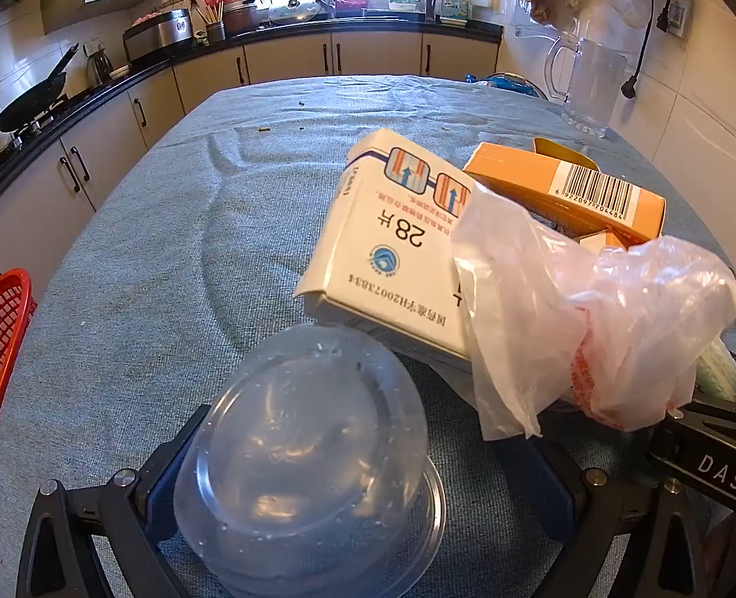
Which is at a greater distance from the camera, the spot at pixel (x=393, y=96) or the spot at pixel (x=457, y=290)?
=> the spot at pixel (x=393, y=96)
Please tell me the depth of the spot at pixel (x=349, y=136) as seen from the camera.
=> about 25.1 centimetres
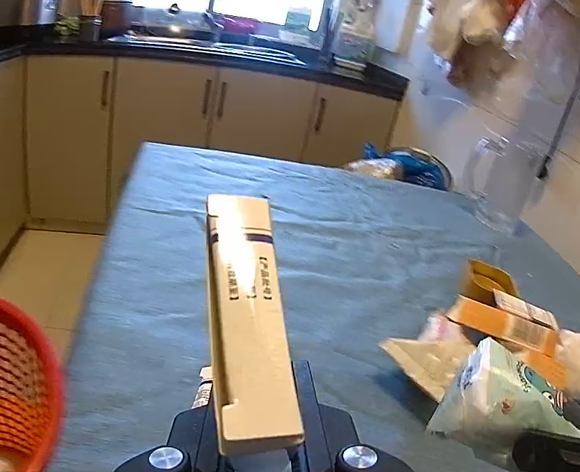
Which is at a greater distance from the camera, the spot at pixel (x=442, y=282) or the spot at pixel (x=203, y=51)?
=> the spot at pixel (x=203, y=51)
Please tell me the depth of the spot at pixel (x=389, y=97) as seen from the camera.
=> about 158.7 centimetres
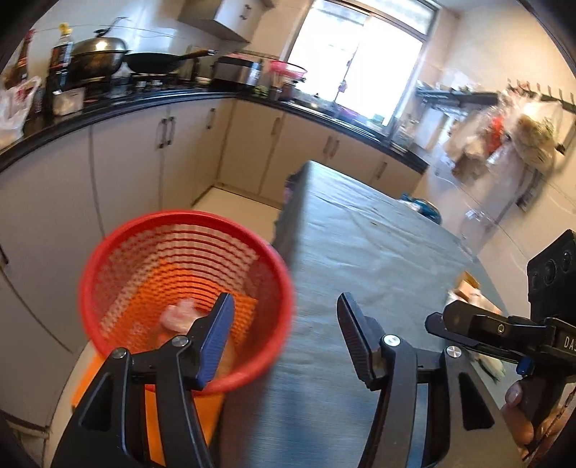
Which is at a greater distance from the camera, the spot at pixel (x=311, y=149) or the spot at pixel (x=330, y=217)?
=> the spot at pixel (x=311, y=149)
Please tell me the depth of the spot at pixel (x=260, y=288) as seen from the camera.
=> about 24.6 centimetres
